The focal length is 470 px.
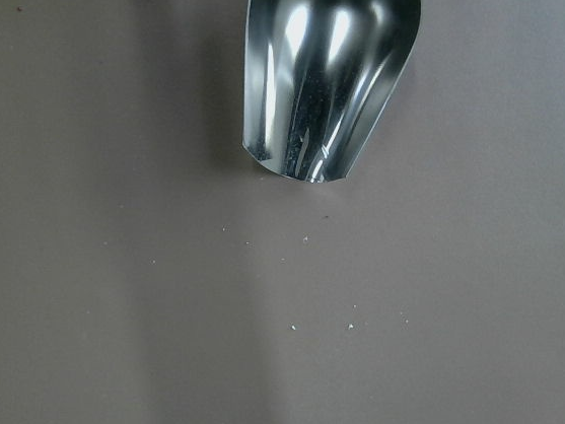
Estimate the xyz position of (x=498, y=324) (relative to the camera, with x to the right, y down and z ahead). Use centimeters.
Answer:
(14.5, 7.5, 31.2)

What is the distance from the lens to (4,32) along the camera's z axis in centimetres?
31.7

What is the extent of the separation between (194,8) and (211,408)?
27.4 centimetres

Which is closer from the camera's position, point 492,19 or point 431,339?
point 492,19

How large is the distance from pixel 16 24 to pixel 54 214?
5.08 inches

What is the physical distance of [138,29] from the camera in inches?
12.19

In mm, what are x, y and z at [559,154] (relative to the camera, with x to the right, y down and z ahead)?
(177, -37, 297)

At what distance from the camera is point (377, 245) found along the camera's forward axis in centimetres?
31.3

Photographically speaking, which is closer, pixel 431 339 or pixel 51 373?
pixel 431 339

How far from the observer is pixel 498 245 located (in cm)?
30.6

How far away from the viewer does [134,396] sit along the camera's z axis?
0.338 m

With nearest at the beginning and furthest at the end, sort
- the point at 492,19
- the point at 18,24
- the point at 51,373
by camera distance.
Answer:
the point at 492,19
the point at 18,24
the point at 51,373

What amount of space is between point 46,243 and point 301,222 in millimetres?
180

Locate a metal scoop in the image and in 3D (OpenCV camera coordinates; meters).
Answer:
(330, 69), at (0.029, -0.085, 0.281)

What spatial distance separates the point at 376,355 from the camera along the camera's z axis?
321mm

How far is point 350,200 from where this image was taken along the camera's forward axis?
31.1 cm

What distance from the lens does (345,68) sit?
280mm

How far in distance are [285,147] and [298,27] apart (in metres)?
0.071
